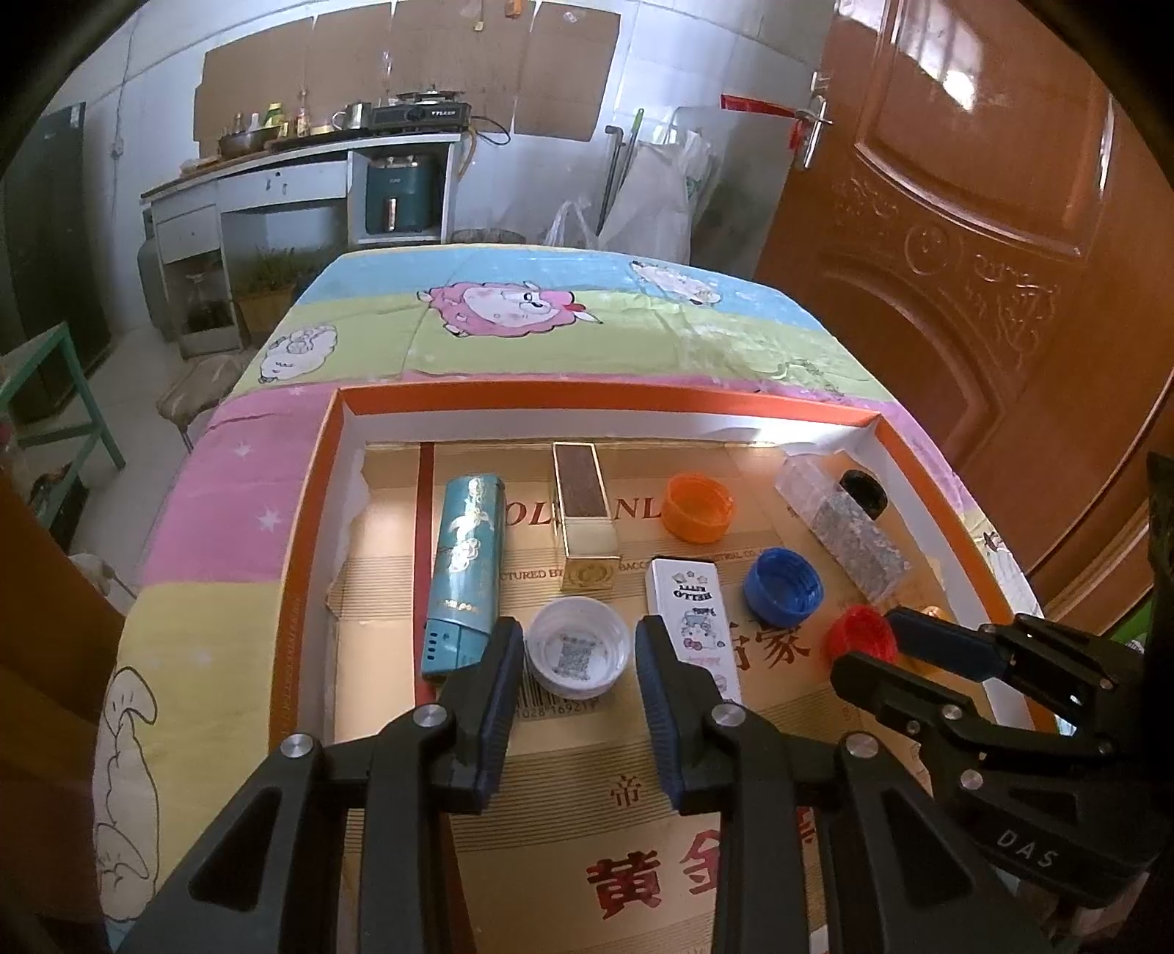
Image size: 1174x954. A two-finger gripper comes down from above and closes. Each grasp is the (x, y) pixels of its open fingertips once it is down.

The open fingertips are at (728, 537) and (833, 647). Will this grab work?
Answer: Yes

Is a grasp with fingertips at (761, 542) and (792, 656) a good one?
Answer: Yes

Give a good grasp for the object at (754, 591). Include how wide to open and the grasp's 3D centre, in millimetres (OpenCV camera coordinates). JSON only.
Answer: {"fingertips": [[759, 526], [798, 678]], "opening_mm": 69, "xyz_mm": [75, 32, 160]}

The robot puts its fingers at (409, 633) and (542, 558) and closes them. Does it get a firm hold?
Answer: No

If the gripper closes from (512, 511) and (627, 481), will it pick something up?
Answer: Yes

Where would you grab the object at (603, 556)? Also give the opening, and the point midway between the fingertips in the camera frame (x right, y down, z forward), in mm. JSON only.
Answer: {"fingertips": [[522, 516], [628, 517]], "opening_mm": 40, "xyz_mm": [-3, 2, 167]}

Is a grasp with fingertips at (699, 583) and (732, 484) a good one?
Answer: No

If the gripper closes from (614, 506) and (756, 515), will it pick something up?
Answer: Yes

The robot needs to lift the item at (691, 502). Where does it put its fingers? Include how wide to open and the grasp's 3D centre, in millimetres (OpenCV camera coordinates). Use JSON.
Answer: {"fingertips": [[638, 487], [747, 545]], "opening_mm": 52, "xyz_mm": [46, 1, 185]}

